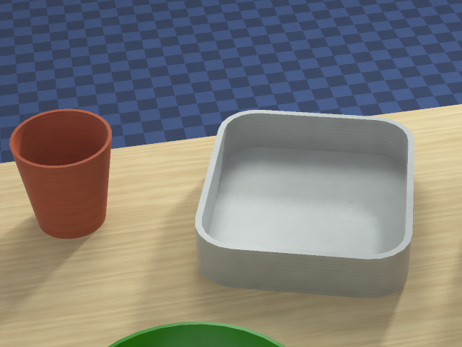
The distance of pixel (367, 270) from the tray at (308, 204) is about 12 cm.
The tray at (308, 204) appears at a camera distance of 95 cm.
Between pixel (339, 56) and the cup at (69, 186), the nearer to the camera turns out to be the cup at (69, 186).
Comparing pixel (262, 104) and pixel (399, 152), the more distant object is pixel (262, 104).
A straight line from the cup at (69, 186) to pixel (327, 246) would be 21 cm long.
